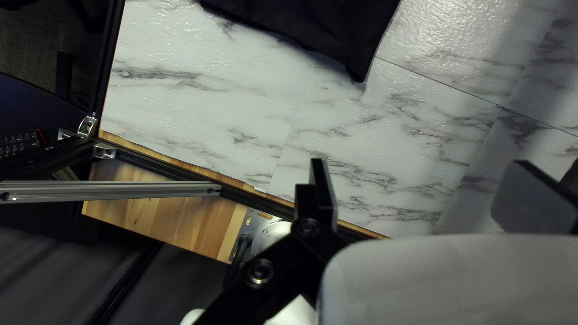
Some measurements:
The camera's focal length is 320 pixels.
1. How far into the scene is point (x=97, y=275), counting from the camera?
0.910 metres
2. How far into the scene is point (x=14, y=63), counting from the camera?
1.398 metres
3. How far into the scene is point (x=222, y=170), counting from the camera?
0.560 metres
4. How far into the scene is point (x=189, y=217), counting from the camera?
0.597 metres
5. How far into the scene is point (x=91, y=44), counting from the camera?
1.358 metres
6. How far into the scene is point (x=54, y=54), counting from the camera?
1.378 metres
